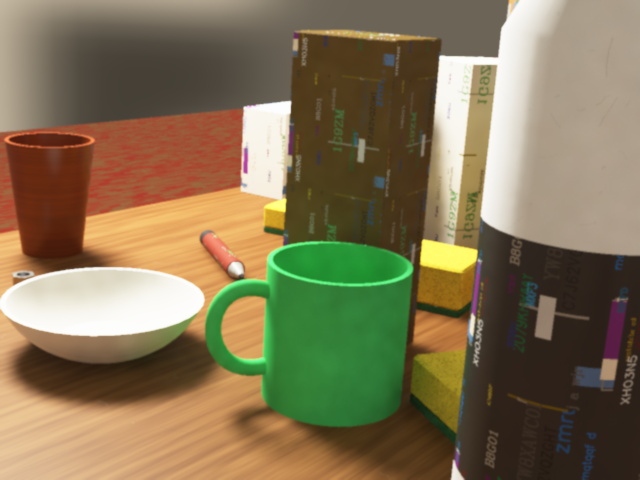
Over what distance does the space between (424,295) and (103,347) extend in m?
0.271

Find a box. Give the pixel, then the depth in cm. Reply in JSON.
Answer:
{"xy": [361, 142], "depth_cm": 57.1}

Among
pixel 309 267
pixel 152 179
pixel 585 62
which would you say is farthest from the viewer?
pixel 152 179

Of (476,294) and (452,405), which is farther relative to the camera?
(452,405)

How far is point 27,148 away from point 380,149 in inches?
13.42

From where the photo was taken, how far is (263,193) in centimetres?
106.7

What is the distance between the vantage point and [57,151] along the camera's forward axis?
2.489ft

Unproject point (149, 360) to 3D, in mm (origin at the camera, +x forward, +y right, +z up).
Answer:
(598, -112, -79)

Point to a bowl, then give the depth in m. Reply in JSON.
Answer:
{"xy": [102, 312], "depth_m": 0.654}

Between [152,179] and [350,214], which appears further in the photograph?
[152,179]

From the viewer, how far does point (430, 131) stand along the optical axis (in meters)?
0.610

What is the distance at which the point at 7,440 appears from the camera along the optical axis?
19.15 inches

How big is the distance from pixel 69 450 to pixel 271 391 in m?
0.122

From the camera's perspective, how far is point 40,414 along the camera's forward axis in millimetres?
517

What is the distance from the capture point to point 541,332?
35.4cm

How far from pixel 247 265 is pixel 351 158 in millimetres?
258

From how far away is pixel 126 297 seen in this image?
0.662m

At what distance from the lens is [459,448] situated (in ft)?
1.325

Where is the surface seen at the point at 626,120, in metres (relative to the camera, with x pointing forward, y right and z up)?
(0.325, 0.110, 0.043)
